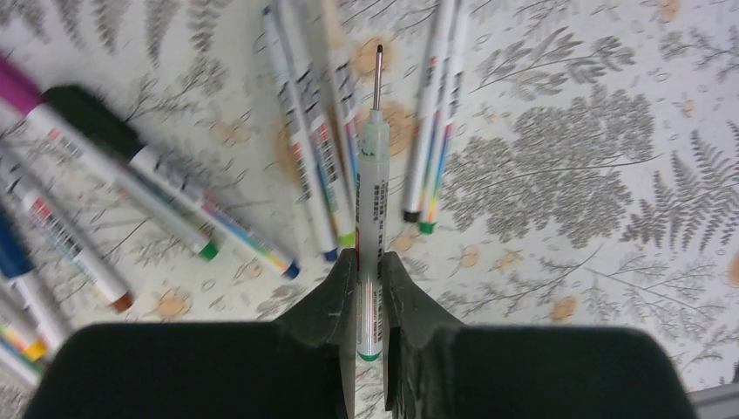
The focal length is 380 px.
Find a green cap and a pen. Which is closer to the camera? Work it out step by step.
Green cap: pixel (208, 252), depth: about 19.6 cm
Pen: pixel (373, 157), depth: about 13.4 cm
Compare the depths: 13.4 < 19.6
Closer to the camera: pen
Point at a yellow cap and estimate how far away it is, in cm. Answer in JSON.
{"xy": [34, 351], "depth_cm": 18.9}
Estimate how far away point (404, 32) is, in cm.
19.7
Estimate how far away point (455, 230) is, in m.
0.236
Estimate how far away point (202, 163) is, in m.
0.192
